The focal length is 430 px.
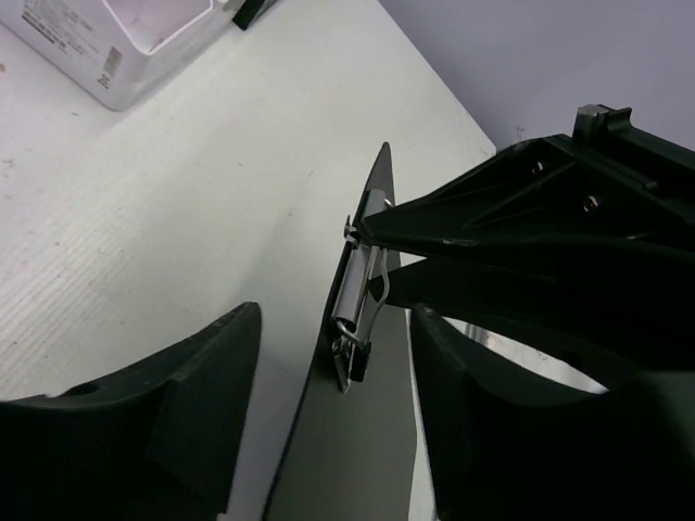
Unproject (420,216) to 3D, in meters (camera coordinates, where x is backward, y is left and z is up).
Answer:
(-0.162, -0.027, 0.019)

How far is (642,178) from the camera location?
13.7cm

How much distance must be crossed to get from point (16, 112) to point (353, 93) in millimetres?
363

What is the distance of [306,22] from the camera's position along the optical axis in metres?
0.52

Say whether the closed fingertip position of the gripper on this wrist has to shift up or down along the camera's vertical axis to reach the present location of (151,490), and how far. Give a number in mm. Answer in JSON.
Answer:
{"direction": "down", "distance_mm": 22}

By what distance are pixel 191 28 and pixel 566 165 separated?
0.29 metres

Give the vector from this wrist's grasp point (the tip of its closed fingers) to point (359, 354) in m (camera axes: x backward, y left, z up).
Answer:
(0.006, -0.009, -0.014)

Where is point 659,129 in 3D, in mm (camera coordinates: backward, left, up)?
(-718, -530, 233)

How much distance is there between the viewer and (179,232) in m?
0.33

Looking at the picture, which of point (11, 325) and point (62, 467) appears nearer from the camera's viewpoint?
point (62, 467)

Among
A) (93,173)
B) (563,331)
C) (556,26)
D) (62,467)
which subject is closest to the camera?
(62,467)

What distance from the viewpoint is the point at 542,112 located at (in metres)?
0.75

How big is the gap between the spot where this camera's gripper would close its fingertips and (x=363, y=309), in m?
0.01

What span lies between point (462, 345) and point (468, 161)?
644 mm

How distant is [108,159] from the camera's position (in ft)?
1.00

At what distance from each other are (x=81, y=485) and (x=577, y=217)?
155mm

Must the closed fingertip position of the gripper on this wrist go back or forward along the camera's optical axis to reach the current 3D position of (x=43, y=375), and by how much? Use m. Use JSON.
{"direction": "forward", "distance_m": 0.093}

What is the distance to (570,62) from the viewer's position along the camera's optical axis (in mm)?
683

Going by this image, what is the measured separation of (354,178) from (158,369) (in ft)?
1.37

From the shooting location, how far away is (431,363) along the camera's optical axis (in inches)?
4.23

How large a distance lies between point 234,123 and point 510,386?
381mm

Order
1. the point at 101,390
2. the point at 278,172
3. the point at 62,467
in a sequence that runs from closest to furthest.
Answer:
the point at 62,467
the point at 101,390
the point at 278,172

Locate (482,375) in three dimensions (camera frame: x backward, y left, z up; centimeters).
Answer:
(-8.3, -2.6, -2.1)

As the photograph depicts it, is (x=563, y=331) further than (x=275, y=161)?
No

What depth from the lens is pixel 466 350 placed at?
9.9 cm

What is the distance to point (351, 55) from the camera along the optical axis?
0.56 meters
